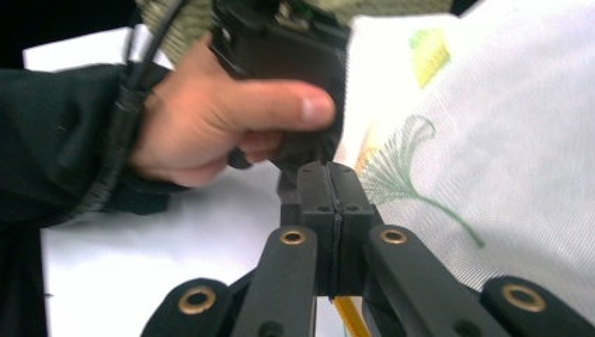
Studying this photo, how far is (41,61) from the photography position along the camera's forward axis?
39.3cm

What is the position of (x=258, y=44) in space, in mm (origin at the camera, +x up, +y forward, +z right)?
(56, 138, -17)

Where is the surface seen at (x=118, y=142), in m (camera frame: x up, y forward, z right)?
(0.014, 0.170, -0.100)

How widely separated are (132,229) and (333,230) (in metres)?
0.205

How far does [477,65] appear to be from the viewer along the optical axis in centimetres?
13.5

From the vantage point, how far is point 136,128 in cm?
16.6

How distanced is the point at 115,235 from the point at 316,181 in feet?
0.654

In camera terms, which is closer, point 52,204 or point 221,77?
point 221,77

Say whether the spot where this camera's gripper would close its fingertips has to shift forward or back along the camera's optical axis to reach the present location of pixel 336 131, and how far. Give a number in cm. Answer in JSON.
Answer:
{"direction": "forward", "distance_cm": 4.9}

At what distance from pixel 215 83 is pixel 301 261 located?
0.375 ft

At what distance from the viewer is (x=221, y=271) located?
0.210 m

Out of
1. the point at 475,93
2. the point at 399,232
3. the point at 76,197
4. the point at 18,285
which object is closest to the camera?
the point at 399,232

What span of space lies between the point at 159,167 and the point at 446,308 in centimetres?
16.7

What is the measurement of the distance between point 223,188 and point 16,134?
0.442 ft

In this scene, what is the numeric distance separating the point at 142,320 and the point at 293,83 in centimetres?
17.2

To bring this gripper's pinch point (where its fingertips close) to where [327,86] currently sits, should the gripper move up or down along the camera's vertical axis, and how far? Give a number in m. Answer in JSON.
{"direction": "up", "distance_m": 0.047}

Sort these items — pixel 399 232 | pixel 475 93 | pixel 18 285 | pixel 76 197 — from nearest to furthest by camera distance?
pixel 399 232 < pixel 475 93 < pixel 76 197 < pixel 18 285

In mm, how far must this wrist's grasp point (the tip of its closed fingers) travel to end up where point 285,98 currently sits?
49

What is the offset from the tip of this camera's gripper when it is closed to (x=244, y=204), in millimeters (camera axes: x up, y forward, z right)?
(-23, 134, -51)

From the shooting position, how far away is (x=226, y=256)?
8.57 inches

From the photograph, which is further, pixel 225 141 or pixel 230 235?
pixel 230 235

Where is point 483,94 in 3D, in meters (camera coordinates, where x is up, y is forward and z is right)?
(0.032, 0.133, 0.082)

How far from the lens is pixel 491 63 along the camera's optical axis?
132 millimetres

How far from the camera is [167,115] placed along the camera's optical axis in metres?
0.160

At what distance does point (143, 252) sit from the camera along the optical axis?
0.724ft

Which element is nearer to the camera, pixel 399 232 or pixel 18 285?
pixel 399 232

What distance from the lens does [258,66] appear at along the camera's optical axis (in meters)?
0.143
